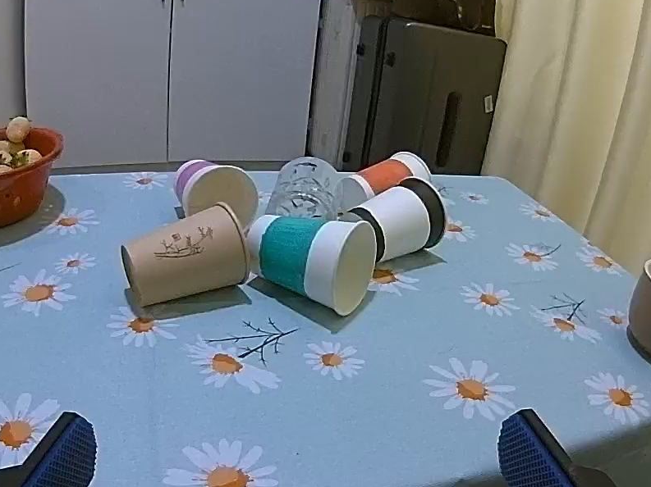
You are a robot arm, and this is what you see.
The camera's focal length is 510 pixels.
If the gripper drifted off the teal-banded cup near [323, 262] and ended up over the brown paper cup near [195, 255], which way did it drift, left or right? Left
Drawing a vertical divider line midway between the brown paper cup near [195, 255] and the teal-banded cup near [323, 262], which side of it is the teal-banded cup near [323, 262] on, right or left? Right
